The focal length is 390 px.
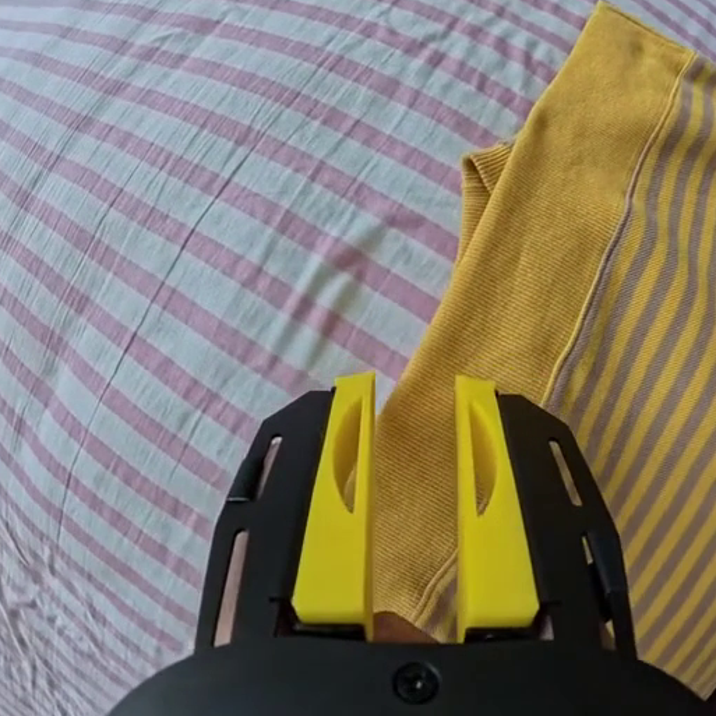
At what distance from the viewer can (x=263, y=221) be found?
0.261 m

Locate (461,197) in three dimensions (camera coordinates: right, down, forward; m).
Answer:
(0.068, -0.110, 0.250)

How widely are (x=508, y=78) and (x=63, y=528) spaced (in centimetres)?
52.5

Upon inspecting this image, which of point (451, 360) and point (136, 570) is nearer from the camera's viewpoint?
point (451, 360)

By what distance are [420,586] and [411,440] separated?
0.098 meters

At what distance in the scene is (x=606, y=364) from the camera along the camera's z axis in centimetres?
22.1

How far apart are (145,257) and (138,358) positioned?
2.93 inches

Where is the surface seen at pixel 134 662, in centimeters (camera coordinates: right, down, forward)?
(-22.7, 28.5, 27.6)

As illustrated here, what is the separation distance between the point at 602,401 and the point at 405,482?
137mm

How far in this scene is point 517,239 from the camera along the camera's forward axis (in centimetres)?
22.7

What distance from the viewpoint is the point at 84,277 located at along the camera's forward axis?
277mm

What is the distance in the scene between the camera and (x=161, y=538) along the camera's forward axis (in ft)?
0.865

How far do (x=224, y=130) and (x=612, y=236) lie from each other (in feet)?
0.956

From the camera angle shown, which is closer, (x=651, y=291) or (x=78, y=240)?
(x=651, y=291)

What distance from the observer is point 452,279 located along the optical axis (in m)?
0.231

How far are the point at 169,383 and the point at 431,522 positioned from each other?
20.1 centimetres

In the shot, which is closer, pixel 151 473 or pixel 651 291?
pixel 651 291

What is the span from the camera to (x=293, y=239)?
25.9cm

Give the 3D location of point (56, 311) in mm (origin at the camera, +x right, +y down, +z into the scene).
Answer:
(-255, -41, 279)

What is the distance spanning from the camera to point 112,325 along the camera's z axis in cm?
27.2

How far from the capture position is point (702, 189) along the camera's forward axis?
0.206m
